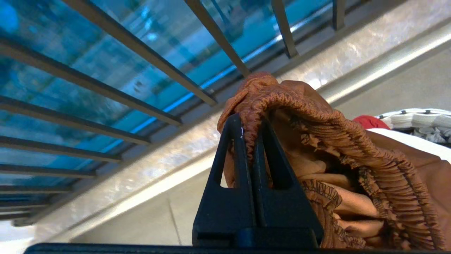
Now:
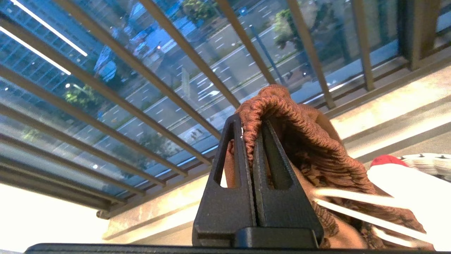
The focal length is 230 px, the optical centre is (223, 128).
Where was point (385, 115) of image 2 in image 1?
[355, 60]
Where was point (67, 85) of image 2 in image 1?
out of view
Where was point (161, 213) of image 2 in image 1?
[99, 207]
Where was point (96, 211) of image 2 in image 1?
[10, 221]
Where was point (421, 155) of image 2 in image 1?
[403, 112]
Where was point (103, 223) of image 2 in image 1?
[27, 230]
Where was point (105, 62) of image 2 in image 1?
out of view
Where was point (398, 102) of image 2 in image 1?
[369, 41]
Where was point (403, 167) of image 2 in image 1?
[386, 131]
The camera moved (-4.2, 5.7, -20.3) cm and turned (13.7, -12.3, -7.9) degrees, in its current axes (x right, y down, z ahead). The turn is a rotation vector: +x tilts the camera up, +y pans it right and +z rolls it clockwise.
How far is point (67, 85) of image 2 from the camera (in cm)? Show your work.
Match in image 1: out of view, so can't triangulate
Estimated depth ≈ 59.4 cm
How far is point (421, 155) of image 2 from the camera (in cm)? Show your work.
Match in image 1: (403, 112)
Lens distortion: too large to triangulate
Estimated depth ≈ 57.4 cm
